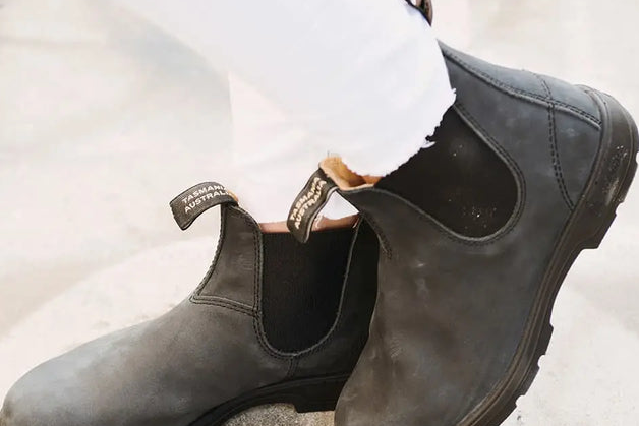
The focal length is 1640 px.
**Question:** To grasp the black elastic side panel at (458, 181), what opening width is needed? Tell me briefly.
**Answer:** Around 0.069 m, I'd say.

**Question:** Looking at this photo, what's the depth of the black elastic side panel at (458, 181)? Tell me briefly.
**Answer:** Approximately 0.990 m.

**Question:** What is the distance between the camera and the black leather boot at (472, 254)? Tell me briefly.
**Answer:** The camera is 1.011 m from the black leather boot at (472, 254).

